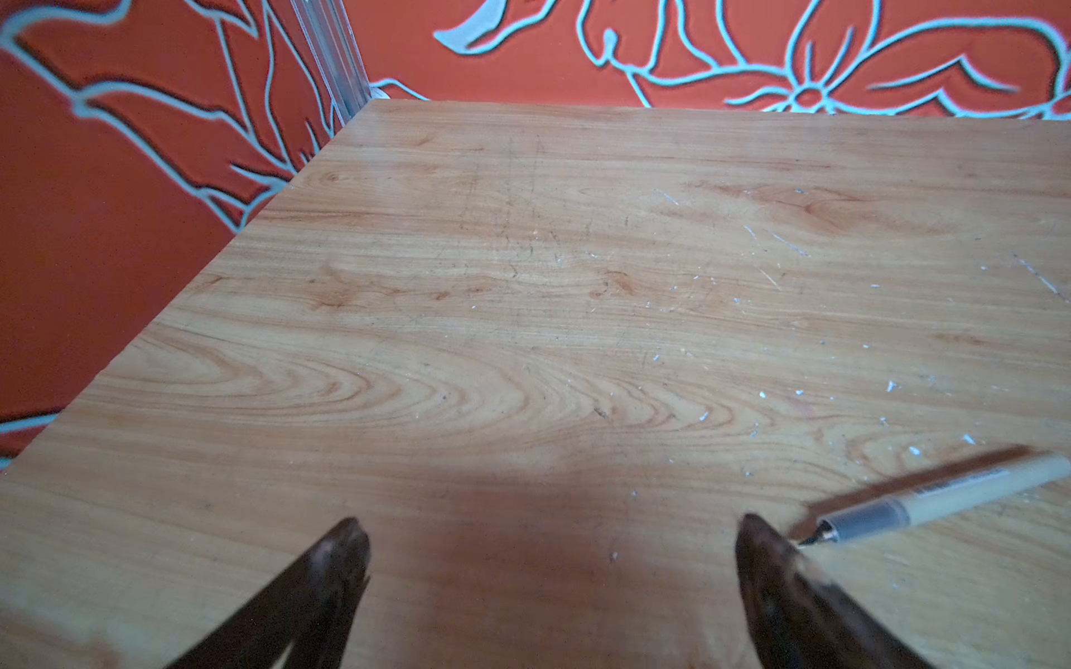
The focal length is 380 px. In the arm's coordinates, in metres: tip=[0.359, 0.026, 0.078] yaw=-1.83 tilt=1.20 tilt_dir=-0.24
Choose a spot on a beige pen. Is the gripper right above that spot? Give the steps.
Beige pen: at (927, 503)
Spot straight below the gripper: (550, 588)
Offset right in the picture ≈ 0.149 m
Offset up in the picture ≈ 0.022 m
Picture right, in the arm's axes = (cos(yaw), sin(yaw)) = (cos(-1.83), sin(-1.83)) = (-0.256, -0.967)
Picture up, in the arm's axes = (-sin(yaw), cos(yaw)) = (0.967, -0.256)
Move = offset right × picture right + offset up × picture up = 0.149 × (-0.256, -0.967) + 0.022 × (0.967, -0.256) = (-0.017, -0.150) m
Target = tip + move = (0.359, 0.026) + (-0.017, -0.150) = (0.342, -0.124) m
Length of the move = √((-0.017)² + (-0.150)²) = 0.151 m
Lined up (within 0.02 m)? 0.151 ≥ 0.02, so no
